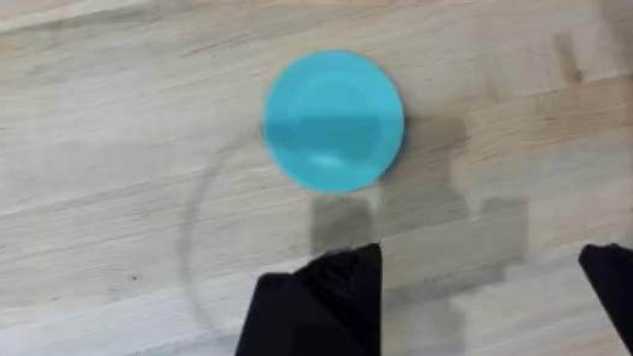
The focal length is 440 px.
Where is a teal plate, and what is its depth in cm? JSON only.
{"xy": [334, 109], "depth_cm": 36.9}
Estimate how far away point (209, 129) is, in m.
0.368
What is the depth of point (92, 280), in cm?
37.5
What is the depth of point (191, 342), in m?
0.388
